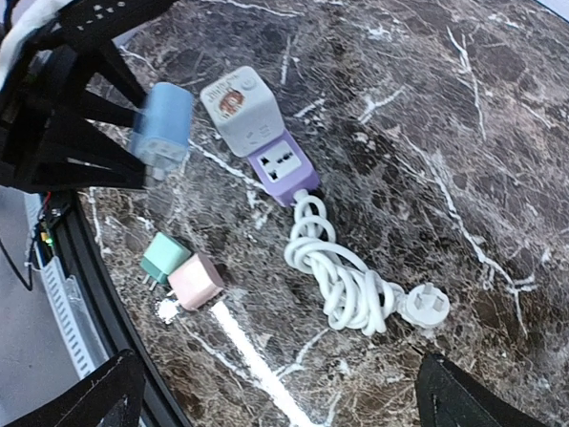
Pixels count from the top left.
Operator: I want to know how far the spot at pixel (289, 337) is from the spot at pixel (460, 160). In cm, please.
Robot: 23.8 cm
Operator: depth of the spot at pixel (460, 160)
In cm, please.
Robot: 29.1 cm
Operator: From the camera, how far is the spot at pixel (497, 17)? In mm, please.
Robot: 322 mm
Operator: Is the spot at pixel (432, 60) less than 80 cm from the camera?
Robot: yes
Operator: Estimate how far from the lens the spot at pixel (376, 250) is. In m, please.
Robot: 0.291 m
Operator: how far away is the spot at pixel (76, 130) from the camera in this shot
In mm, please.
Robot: 127 mm
